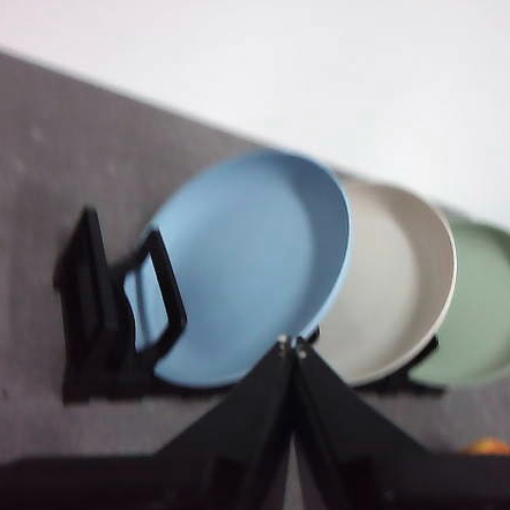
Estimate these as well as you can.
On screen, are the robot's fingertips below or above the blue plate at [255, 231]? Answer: Below
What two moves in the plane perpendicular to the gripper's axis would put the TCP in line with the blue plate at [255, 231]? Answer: Left 3.0 centimetres; down 6.7 centimetres
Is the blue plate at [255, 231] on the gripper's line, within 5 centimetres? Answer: No
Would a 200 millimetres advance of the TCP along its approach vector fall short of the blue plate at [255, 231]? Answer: Yes
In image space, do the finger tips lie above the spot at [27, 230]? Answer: No
